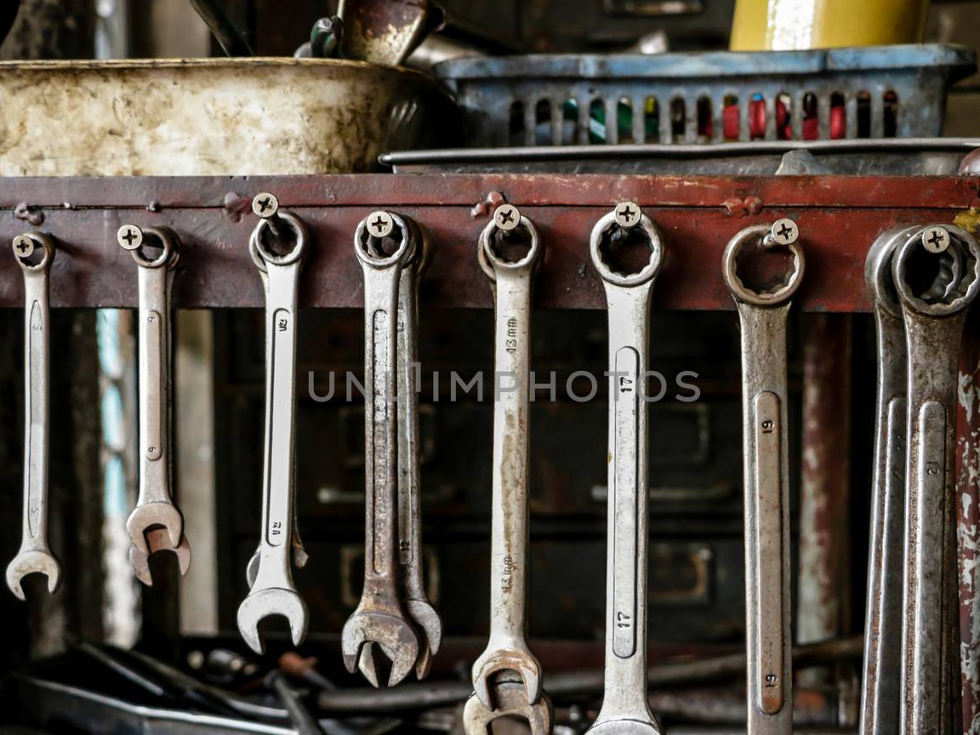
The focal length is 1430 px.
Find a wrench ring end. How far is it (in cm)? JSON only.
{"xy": [737, 279], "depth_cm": 49.6}
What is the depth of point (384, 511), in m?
0.51
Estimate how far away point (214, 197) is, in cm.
52.4
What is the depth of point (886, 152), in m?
0.52
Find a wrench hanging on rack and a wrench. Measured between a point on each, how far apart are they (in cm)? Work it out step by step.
Wrench hanging on rack: at (382, 460), depth ≈ 50.9 cm
Wrench: at (768, 492), depth ≈ 48.6 cm
Difference in the image plane ≈ 13.4 cm
Depth difference = 50.9 - 48.6 = 2.3 cm
Straight-line distance = √(difference in the image plane² + depth difference²) = √(13.4² + 2.3²) = 13.6 cm
